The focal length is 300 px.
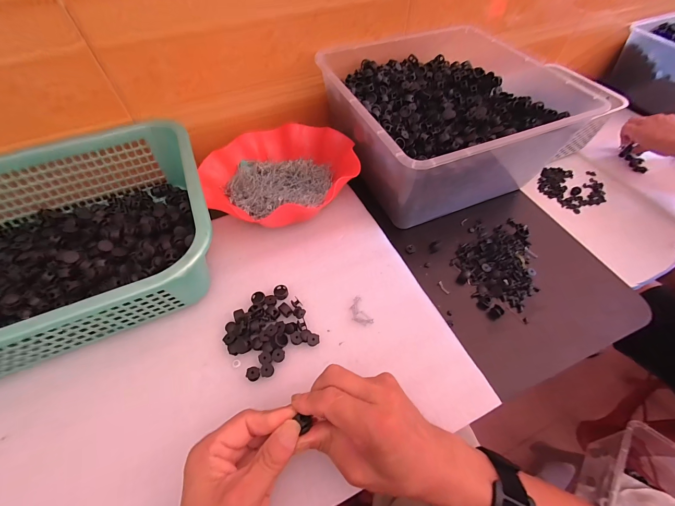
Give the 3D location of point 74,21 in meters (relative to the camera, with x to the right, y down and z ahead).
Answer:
(-0.299, -0.263, 0.340)

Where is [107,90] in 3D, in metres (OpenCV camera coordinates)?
(-0.307, -0.217, 0.399)

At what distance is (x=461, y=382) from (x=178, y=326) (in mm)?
319

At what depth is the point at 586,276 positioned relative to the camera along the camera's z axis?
0.410 metres

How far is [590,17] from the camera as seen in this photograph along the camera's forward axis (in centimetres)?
71.7

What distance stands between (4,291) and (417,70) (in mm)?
661

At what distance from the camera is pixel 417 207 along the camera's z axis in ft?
1.283

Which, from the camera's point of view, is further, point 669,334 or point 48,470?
point 669,334

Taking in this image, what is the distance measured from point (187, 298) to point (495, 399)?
348 millimetres

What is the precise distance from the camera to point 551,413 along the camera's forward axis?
0.973 meters

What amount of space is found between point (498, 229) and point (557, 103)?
0.660 feet

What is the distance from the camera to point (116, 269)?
0.359 metres

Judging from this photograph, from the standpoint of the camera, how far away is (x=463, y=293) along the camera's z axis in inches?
15.17

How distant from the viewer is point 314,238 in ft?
1.353

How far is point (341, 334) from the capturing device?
0.343m

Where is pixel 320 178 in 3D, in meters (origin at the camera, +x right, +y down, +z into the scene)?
(-0.027, -0.117, 0.467)

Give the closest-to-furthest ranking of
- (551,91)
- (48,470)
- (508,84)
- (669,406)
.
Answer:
(48,470) < (551,91) < (508,84) < (669,406)

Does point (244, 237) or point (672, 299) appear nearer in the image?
point (244, 237)

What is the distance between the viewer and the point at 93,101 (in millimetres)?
403

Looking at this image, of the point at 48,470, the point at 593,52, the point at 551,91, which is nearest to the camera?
the point at 48,470

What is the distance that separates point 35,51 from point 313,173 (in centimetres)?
35.4

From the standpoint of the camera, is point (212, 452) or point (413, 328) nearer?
point (212, 452)

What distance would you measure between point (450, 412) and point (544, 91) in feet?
1.541
